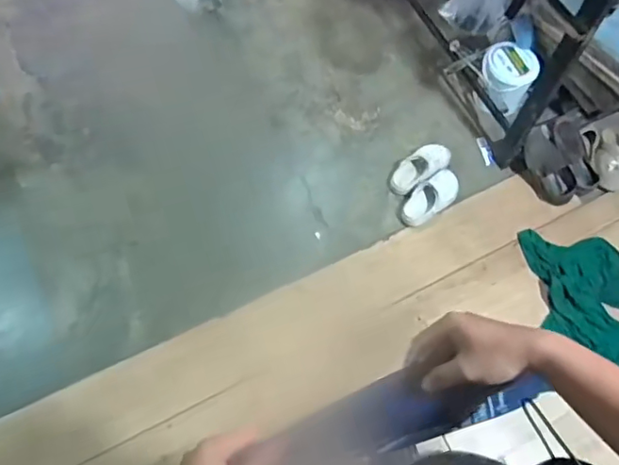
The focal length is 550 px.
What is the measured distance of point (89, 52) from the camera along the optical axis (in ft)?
7.11

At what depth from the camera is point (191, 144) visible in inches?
83.03

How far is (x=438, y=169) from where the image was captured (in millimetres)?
1834

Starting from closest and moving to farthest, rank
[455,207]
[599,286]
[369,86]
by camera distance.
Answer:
1. [599,286]
2. [455,207]
3. [369,86]

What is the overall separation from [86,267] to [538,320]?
1.46 metres

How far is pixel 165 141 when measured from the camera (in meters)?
2.10

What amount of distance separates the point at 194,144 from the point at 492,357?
1.75 m

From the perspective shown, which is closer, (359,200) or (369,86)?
(359,200)

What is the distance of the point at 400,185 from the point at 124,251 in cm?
96.4

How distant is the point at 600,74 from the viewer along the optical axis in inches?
71.57

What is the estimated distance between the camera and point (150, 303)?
6.048 feet

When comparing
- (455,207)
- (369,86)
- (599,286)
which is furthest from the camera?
(369,86)

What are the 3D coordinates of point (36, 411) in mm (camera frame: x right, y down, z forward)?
(-760, 494, 1672)

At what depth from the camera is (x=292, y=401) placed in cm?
162.4

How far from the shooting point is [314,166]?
6.356ft

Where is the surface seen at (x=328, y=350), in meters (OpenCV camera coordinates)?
(0.061, 0.331, 1.604)

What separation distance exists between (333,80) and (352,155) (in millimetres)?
305

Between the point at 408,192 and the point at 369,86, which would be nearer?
the point at 408,192

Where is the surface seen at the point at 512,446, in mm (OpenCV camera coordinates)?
(705, 728, 1895)

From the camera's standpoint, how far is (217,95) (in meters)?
2.15

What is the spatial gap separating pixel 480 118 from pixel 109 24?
5.058ft

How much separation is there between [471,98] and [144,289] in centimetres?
136.0

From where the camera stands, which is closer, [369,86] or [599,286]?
[599,286]
